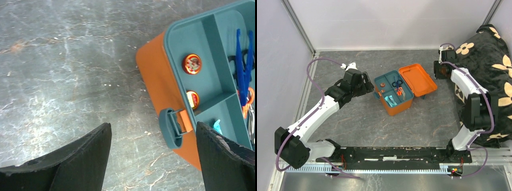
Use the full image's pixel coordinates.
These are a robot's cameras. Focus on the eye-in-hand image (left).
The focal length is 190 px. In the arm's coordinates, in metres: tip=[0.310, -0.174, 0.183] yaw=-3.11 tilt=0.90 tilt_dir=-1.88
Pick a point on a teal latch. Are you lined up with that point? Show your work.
Teal latch: at (172, 128)
Spot straight below the gripper: (113, 109)
Gap right in the image ≈ 0.045 m
Gap up in the image ≈ -0.013 m
Image right, in the arm's axes = (cos(yaw), sin(yaw)) = (cos(-3.11), sin(-3.11)) = (-1.000, -0.032)
Image up, in the arm's axes = (-sin(yaw), cos(yaw)) = (0.032, -1.000)
Move = gap right * image right + gap up * image up = 0.045 * (-1.000, -0.032) + (-0.013) * (0.032, -1.000) = (-0.045, 0.012) m
Goal = tip + move = (0.310, -0.174) + (-0.045, 0.012) = (0.265, -0.162) m
Distance to move = sqrt((-0.045)^2 + 0.012^2) = 0.047 m
Lined up (within 0.02 m)? 0.047 >= 0.02, so no
